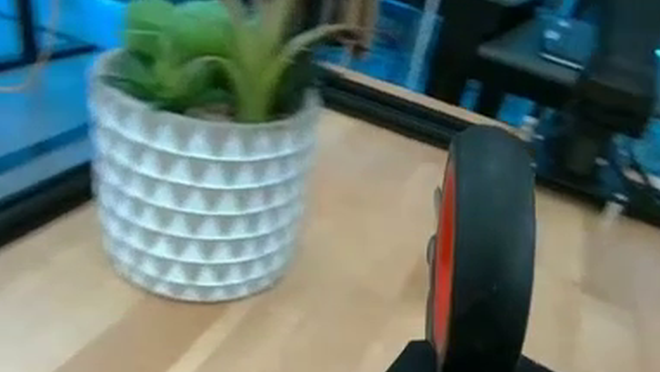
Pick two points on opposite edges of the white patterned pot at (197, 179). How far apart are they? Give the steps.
True size ~ 12.7 cm
Edges: (92, 164), (303, 208)
Apparent size = sqrt((303 - 92)**2 + (208 - 164)**2) = 216 px
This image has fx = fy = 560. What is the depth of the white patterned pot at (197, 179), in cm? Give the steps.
Distance = focal length * true size / apparent size = 560 * 12.7 / 216 = 32.9 cm
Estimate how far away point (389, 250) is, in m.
0.472
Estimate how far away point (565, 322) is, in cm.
44.8
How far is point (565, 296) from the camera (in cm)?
47.9
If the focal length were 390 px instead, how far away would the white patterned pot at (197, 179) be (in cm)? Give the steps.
Distance = focal length * true size / apparent size = 390 * 12.7 / 216 = 22.9 cm
